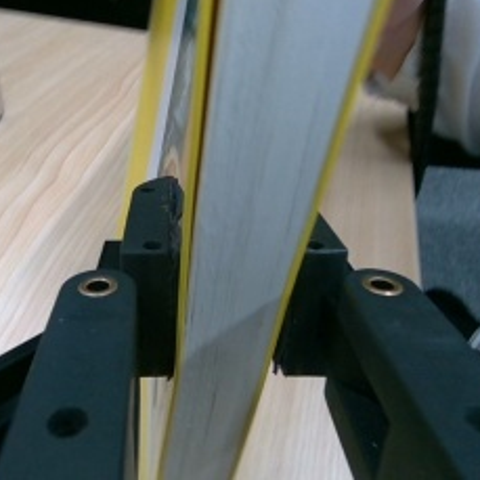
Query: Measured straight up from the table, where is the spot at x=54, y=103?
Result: 0.000 meters.
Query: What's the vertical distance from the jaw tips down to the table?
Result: 0.108 meters.
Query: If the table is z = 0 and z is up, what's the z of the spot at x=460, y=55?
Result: 0.081 meters.
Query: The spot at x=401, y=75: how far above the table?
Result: 0.066 meters.
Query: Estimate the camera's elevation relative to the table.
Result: 0.184 meters.
